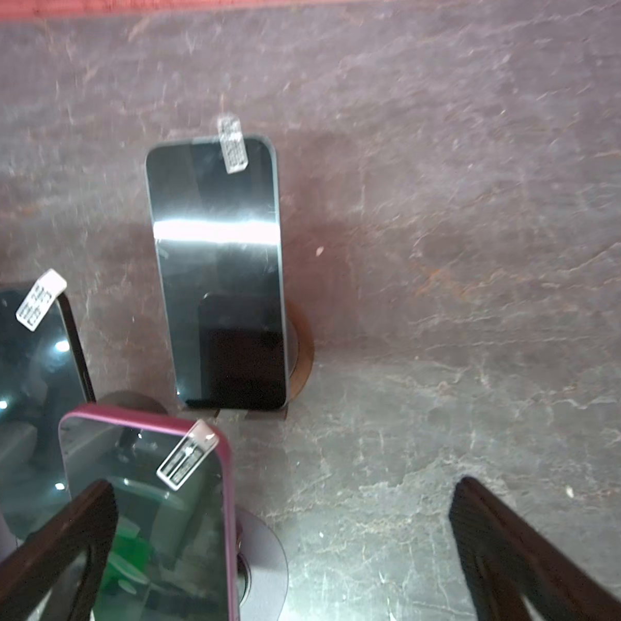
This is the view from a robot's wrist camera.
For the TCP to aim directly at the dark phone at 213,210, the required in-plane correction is 3.2 centimetres left and 4.4 centimetres up.
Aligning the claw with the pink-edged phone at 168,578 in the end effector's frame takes 4.3 centimetres left and 6.9 centimetres down.
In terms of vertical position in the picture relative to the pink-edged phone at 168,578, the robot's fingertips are further up.
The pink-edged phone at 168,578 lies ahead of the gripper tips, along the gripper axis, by 1.7 centimetres.
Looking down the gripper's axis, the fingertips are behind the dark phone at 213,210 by 12.5 centimetres.
